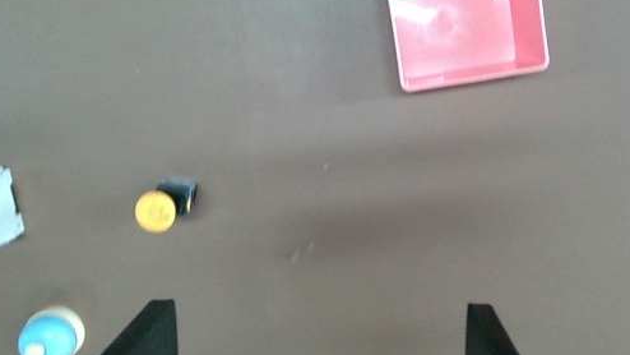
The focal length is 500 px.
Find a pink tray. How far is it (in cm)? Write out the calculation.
Pixel: (467, 19)
Endpoints: (394, 33), (542, 11)
Size in the image = sqrt((542 - 394)^2 + (33 - 11)^2) = 150 px
Actual size: about 15.0 cm
Distance = focal length * actual size / size in the image = 500 * 15.0 / 150 = 50.0 cm
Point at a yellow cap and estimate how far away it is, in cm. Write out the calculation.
Pixel: (156, 211)
Endpoints: (155, 190), (155, 231)
Size in the image = 231 - 190 = 41 px
Actual size: about 4.1 cm
Distance = focal length * actual size / size in the image = 500 * 4.1 / 41 = 50.0 cm
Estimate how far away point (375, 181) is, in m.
0.553
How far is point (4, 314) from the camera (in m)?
0.567
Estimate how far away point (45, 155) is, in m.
0.544
